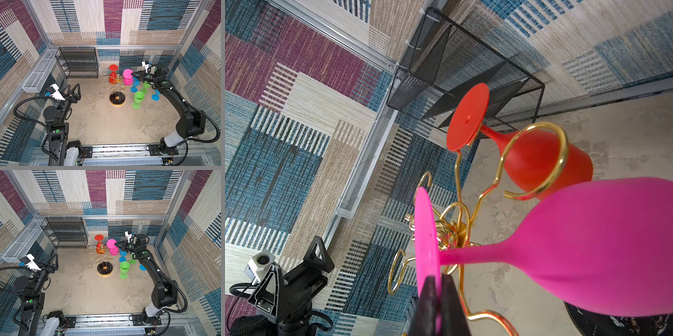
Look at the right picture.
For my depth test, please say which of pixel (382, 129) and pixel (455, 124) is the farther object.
pixel (382, 129)
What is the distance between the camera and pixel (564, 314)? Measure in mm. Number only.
364
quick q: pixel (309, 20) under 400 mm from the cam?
nope
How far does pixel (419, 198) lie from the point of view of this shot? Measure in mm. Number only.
125
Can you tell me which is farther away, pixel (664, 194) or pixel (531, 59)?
pixel (531, 59)
